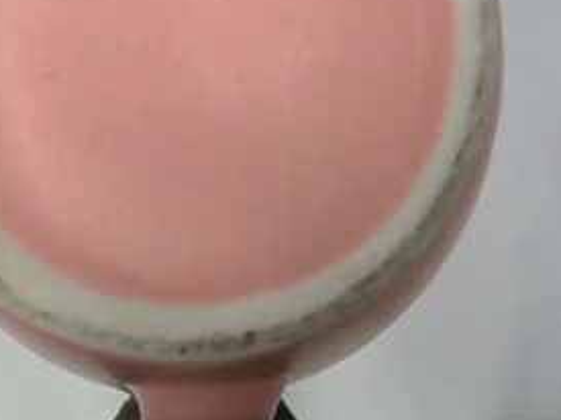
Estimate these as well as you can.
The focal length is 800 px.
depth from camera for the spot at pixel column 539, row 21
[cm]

56.4 cm

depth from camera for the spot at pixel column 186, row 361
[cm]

7.3 cm

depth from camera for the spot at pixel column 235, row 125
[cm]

7.3 cm

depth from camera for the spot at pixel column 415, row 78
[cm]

7.4 cm

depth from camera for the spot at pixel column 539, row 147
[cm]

52.8 cm

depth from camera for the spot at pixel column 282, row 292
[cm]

7.2 cm

